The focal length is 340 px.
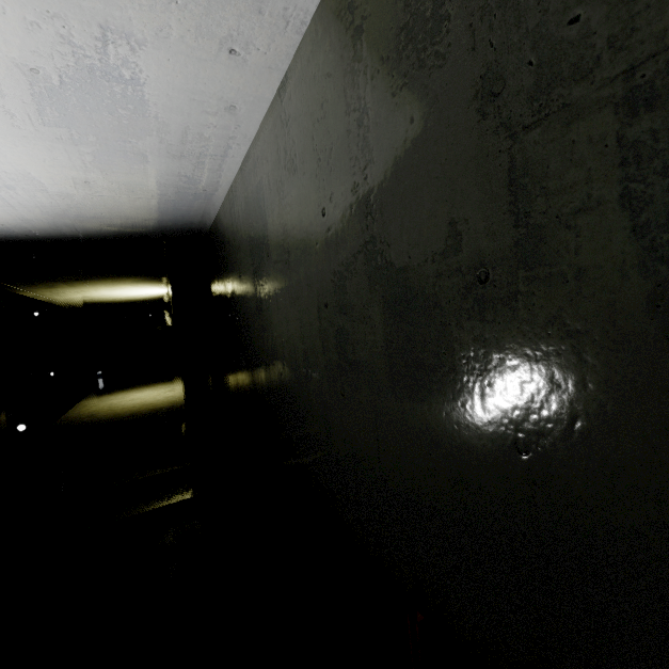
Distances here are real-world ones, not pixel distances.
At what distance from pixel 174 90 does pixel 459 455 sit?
257 centimetres

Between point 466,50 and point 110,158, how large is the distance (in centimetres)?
299

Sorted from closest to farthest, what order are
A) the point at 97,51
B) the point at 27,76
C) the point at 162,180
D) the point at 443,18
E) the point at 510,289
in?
1. the point at 510,289
2. the point at 443,18
3. the point at 97,51
4. the point at 27,76
5. the point at 162,180

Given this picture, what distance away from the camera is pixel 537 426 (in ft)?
2.94

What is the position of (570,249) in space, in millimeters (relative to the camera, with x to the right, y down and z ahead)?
(539, -195, 776)

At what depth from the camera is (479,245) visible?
988mm

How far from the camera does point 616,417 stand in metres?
0.73

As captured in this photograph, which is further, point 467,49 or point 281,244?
point 281,244

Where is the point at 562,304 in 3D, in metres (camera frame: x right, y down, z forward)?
(0.54, -0.07, 0.80)

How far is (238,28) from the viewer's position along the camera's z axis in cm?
173

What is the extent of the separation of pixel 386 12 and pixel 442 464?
1.63m

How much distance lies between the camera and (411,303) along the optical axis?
1282 millimetres

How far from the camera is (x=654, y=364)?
2.18 ft

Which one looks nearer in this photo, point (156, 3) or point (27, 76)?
point (156, 3)

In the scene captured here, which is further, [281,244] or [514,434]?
[281,244]

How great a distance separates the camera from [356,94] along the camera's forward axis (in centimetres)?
143

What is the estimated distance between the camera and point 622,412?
72 cm

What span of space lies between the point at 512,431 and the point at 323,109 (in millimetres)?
1658

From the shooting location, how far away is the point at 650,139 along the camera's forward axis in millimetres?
633

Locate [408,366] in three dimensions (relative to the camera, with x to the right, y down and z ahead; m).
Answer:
(0.29, 0.13, 1.34)

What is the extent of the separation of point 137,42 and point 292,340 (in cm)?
183

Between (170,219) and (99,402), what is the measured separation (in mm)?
9414

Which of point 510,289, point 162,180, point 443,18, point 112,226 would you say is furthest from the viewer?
point 112,226
